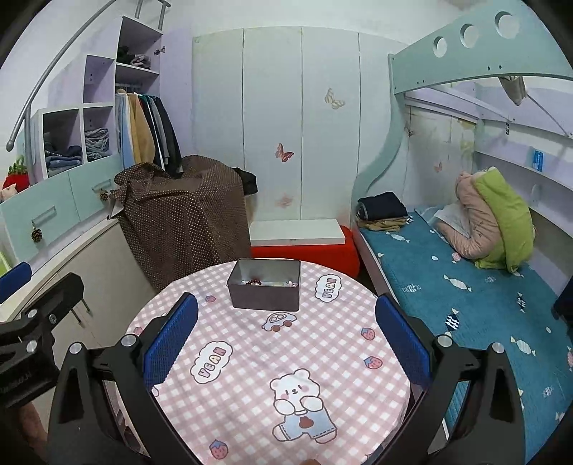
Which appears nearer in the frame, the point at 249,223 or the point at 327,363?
the point at 327,363

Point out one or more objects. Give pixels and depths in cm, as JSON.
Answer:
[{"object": "blue mattress", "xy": [448, 283], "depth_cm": 84.0}]

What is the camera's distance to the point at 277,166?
1486 mm

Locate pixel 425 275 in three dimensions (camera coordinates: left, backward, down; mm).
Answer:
(-682, -911, 211)

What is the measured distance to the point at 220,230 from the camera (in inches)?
38.05

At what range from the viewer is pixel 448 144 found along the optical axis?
1.31 meters

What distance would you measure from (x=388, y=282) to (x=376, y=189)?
0.82m

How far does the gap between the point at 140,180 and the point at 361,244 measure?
1354 mm

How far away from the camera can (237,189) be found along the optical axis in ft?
3.76

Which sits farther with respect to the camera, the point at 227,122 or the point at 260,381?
the point at 227,122

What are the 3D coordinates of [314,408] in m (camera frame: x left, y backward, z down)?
(-0.041, -0.245, 0.256)

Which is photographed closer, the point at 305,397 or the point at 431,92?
the point at 305,397

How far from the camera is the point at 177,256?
2.984ft

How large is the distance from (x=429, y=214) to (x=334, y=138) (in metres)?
0.92

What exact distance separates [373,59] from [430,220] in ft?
4.10

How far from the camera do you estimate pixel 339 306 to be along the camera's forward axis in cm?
44.1

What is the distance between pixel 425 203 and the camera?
1540mm

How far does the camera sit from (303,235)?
1.42 m
